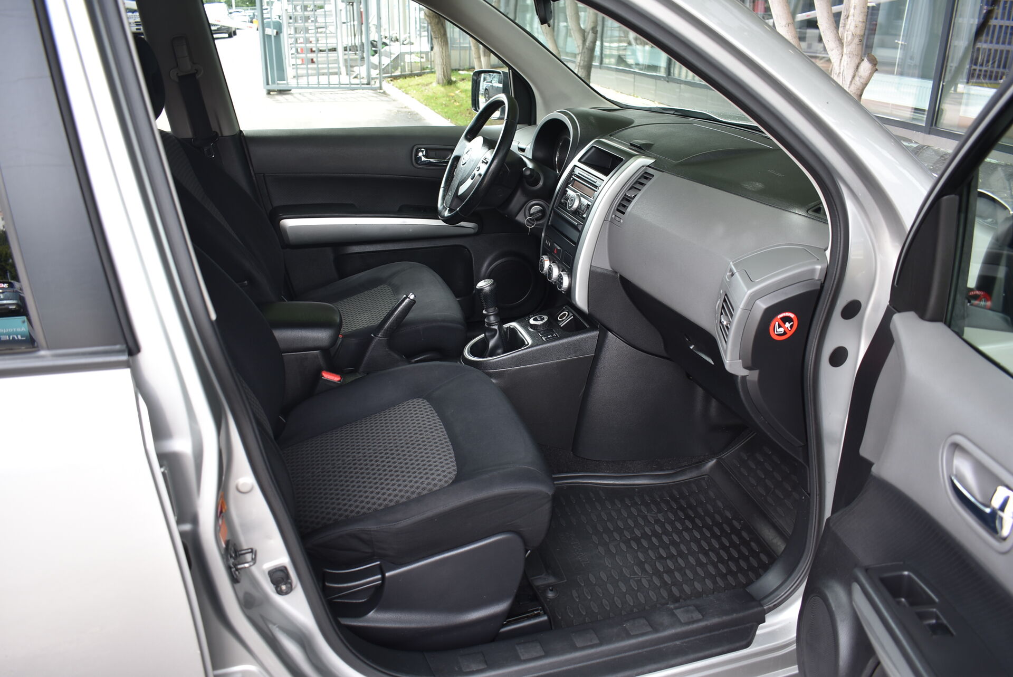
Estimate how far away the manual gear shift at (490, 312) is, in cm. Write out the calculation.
Endpoints: (485, 279), (496, 356)
Actual size ≈ 18.3 cm
Apparent size = sqrt((496 - 485)^2 + (356 - 279)^2) = 78 px
Focal length ≈ 760 px
Depth = focal length * actual size / apparent size = 760 * 18.3 / 78 = 178.3 cm
